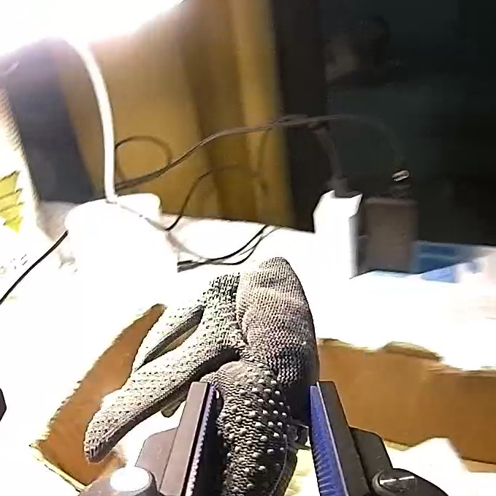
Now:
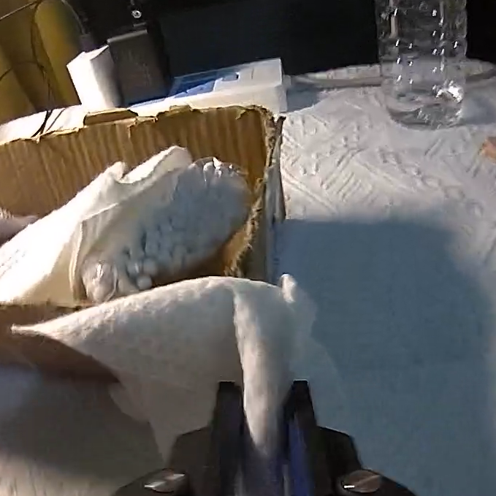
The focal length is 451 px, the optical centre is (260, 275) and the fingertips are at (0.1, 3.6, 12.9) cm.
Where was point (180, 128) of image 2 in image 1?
[484, 390]
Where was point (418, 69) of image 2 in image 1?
out of view
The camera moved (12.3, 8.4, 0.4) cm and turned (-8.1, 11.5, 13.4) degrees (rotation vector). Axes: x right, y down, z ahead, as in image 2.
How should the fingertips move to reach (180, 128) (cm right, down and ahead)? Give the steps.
Same point in image 1: (484, 390)
Lens distortion: too large to triangulate
Estimated depth: about 23.0 cm
Right of the camera: about -4.3 cm
Down from the camera: about -7.9 cm
From the fingertips = (right, down, depth) - fingertips = (-4.3, -7.9, 23.0) - (0.1, 3.6, 12.9) = (-4.4, -11.5, 10.1) cm
Would closing now pinch that exact spot? no
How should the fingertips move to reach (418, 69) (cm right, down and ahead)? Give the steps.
Same point in image 1: out of view, so can't triangulate
Estimated depth: about 28.0 cm
Right of the camera: about 11.1 cm
Down from the camera: about -14.5 cm
From the fingertips = (right, down, depth) - fingertips = (11.1, -14.5, 28.0) - (0.1, 3.6, 12.9) = (11.0, -18.1, 15.1) cm
Would closing now pinch that exact spot? no
